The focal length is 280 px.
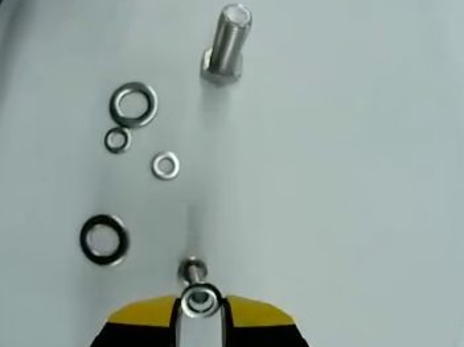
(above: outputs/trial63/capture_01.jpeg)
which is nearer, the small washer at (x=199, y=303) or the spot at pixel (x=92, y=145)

small washer at (x=199, y=303)

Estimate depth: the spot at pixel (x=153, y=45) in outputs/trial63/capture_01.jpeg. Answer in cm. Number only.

19.9

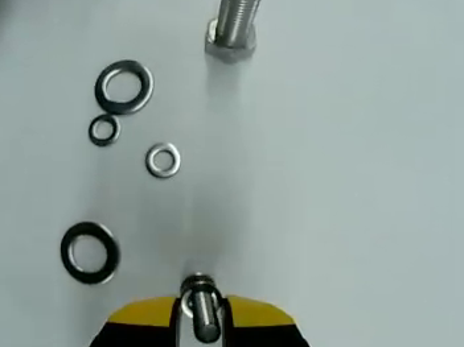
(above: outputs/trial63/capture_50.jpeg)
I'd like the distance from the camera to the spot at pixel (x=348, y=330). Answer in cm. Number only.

15.5

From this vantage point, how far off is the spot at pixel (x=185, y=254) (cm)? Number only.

14.5

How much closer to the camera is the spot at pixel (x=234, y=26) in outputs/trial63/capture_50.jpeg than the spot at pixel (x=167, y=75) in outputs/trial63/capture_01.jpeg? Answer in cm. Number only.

6.2

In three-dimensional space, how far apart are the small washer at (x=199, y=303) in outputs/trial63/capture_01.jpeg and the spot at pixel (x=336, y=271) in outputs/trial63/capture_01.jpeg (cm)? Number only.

12.9

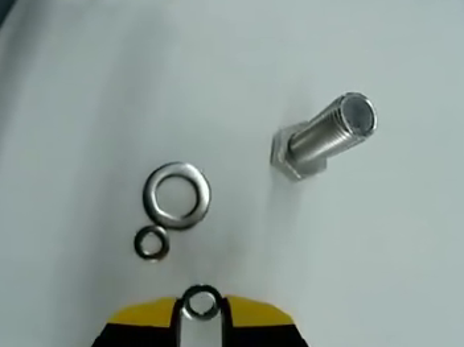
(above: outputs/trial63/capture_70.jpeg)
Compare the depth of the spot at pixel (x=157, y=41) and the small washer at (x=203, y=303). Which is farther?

spot at pixel (x=157, y=41)

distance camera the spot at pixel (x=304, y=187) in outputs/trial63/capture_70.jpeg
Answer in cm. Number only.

15.7

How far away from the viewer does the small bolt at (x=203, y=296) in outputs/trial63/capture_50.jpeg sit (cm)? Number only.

12.0

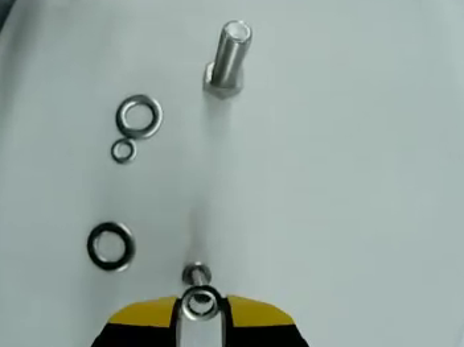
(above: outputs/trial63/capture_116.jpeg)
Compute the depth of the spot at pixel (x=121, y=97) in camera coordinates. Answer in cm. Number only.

20.1

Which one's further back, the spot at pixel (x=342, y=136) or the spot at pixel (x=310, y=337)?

spot at pixel (x=342, y=136)

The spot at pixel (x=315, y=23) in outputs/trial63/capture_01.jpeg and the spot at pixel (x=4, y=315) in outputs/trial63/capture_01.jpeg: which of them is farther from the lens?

spot at pixel (x=315, y=23) in outputs/trial63/capture_01.jpeg

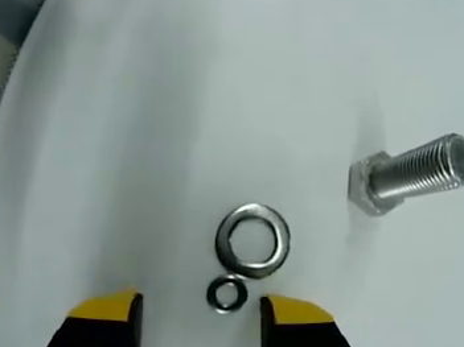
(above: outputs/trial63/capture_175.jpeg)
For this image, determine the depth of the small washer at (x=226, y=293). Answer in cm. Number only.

12.5

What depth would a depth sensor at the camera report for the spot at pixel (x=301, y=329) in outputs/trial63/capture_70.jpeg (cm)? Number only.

14.5

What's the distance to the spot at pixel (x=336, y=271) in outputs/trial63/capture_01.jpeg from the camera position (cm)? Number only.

20.4

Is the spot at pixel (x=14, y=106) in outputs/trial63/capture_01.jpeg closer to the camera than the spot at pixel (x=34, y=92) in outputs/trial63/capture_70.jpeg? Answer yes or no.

no

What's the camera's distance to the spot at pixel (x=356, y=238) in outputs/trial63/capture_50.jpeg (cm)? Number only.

16.3

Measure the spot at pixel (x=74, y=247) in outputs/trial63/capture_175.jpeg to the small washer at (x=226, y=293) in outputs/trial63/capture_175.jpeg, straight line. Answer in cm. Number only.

8.0

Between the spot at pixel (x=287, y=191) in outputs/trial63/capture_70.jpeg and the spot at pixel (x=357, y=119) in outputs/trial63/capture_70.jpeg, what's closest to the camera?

spot at pixel (x=357, y=119) in outputs/trial63/capture_70.jpeg

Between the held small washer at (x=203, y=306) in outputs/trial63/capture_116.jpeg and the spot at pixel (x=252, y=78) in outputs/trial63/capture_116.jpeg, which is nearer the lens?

held small washer at (x=203, y=306) in outputs/trial63/capture_116.jpeg

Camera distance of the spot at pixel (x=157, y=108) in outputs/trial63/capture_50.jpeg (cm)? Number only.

15.3

